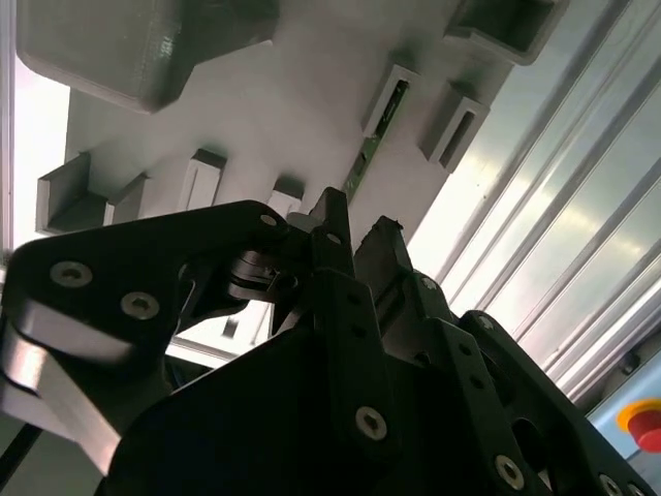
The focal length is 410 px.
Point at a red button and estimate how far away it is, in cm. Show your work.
Pixel: (643, 439)
Edge pixels: (644, 411), (644, 451)
Span in the image = 451 - 411 = 40 px
Real span ≈ 2.6 cm
Distance from the camera = focal length * real span / span in the image = 410 * 2.6 / 40 = 26.6 cm
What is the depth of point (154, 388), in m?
0.07
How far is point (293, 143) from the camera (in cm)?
22.3
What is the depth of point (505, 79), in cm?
20.7
